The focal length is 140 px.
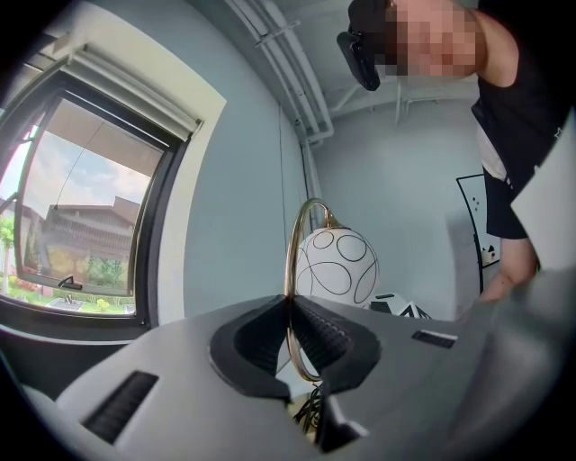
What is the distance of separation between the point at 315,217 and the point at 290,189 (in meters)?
0.461

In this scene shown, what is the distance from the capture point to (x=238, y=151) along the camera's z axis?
44.5 centimetres

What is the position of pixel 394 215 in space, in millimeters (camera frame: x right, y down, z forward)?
(1155, -157, 1254)

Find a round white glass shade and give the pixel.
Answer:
(334,265)

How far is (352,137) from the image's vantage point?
161.6cm

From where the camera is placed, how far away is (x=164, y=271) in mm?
236

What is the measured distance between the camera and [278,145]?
0.859m

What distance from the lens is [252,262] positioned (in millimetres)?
423

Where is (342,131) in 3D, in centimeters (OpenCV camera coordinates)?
(81.1, -148.7, 169.4)

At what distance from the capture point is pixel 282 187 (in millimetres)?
788

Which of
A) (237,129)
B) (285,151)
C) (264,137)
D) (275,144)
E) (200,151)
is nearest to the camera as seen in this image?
(200,151)

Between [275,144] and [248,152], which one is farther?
[275,144]

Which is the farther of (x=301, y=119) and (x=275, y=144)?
(x=301, y=119)

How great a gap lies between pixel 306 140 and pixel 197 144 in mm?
1563

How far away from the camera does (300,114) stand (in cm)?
132.1

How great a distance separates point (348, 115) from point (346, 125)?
279 mm

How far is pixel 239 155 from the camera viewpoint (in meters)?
0.447

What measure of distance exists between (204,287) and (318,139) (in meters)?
1.929
